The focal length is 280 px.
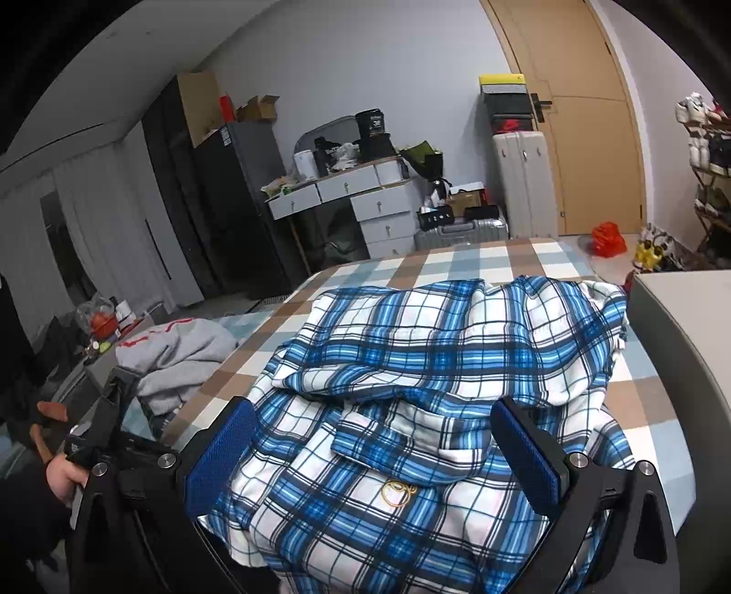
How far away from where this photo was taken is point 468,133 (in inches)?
56.90

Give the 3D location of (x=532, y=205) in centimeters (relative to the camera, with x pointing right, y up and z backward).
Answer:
(81.1, 56.4, -119.3)

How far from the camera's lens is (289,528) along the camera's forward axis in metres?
0.167

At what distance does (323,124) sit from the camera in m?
1.665

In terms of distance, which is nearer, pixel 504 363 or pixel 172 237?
pixel 504 363

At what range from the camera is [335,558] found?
14.3 cm

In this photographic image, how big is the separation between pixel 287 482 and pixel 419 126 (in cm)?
194.0

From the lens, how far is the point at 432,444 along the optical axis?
0.639 ft

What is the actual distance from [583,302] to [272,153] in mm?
2202

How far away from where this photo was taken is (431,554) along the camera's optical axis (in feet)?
0.433

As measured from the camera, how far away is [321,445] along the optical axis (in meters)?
0.228

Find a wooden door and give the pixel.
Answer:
[589, 114]

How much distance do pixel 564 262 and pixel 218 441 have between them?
20.77 inches

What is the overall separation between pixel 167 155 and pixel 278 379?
8.356ft

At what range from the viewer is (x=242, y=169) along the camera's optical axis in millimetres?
1531

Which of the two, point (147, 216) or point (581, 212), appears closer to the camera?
point (581, 212)

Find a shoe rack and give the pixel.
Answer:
(708, 150)

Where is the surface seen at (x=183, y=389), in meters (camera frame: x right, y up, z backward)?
(-0.341, -0.131, -0.416)

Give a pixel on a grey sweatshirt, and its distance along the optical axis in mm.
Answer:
(177, 352), 435 mm

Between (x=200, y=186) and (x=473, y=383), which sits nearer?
(x=473, y=383)
